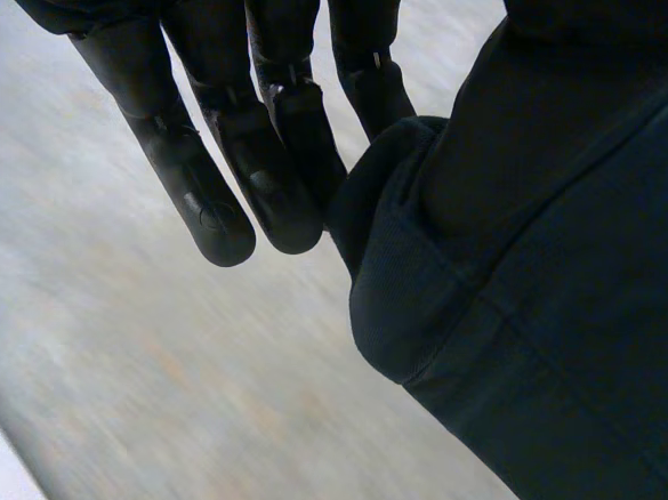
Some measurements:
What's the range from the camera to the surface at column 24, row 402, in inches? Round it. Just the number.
25

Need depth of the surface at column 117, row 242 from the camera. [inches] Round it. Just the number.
26

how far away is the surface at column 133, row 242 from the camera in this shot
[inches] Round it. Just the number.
26

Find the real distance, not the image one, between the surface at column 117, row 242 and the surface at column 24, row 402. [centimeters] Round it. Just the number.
25

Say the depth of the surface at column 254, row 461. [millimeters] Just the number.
548

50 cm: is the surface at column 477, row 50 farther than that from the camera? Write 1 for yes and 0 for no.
1

